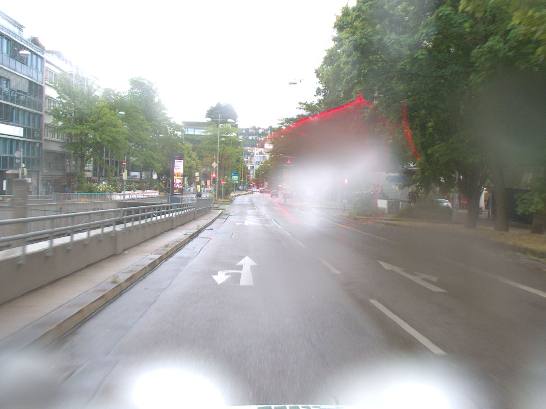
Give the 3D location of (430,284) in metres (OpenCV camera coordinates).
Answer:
(2.89, 1.39, 10.13)

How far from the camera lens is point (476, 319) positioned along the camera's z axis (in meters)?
7.06

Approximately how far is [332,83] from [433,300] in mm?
34903

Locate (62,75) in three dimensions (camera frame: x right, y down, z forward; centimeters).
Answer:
(-2345, -1366, 6122)

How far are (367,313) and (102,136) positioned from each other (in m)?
58.4

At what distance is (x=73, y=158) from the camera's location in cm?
7191

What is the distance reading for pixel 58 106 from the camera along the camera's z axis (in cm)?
6944

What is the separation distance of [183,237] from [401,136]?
31.0 meters

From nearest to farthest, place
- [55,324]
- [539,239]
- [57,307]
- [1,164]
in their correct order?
[55,324]
[57,307]
[539,239]
[1,164]

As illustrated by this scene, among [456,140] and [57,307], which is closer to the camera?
[57,307]

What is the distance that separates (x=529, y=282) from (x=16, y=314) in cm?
898

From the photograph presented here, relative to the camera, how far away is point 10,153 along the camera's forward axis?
177 feet

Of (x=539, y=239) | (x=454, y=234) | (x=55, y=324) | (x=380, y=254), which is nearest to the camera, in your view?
(x=55, y=324)

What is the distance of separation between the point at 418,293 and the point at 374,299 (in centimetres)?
109

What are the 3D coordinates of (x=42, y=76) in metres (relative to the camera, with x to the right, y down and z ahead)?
(-26.29, -13.95, 62.64)

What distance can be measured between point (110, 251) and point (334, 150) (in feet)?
115

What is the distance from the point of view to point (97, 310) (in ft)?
23.5

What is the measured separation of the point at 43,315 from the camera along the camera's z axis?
6.01 metres

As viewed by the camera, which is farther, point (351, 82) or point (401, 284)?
point (351, 82)

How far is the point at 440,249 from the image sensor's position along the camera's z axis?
56.8ft

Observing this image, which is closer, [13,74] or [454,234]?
[454,234]

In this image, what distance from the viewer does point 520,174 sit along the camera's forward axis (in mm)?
41517

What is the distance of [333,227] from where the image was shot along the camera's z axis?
28.8 m
